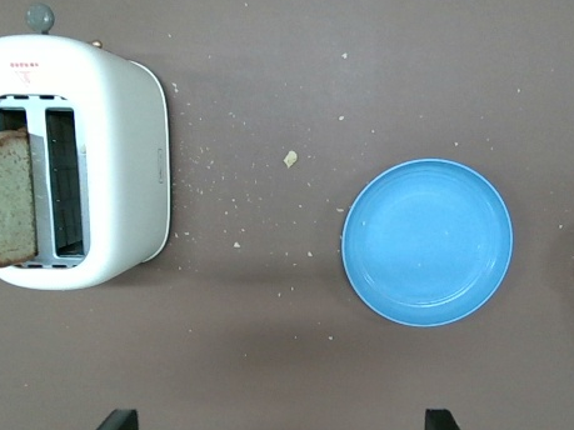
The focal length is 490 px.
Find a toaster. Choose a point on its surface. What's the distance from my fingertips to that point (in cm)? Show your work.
Where the fingertips would meet: at (283, 419), depth: about 16.4 cm
Toaster: at (89, 105), depth: about 40.5 cm
Forward = object depth - fingertip depth = 40.5 - 16.4 = 24.1 cm
Right of the fingertips: about -17.9 cm
Down from the fingertips: about -17.2 cm
Distance = sqrt(forward^2 + right^2 + down^2) = sqrt(24.1^2 + (-17.9)^2 + (-17.2)^2) = 34.6 cm
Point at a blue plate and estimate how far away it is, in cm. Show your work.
Position in the image: (428, 230)
Edges: (343, 242), (512, 242)
Size in pixels = 512 - 343 = 169 px
Real size: about 19.7 cm
Distance = focal length * real size / size in pixels = 490 * 19.7 / 169 = 57.1 cm
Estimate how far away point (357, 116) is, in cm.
56.1
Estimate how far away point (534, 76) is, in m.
0.553
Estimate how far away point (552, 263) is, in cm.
58.9
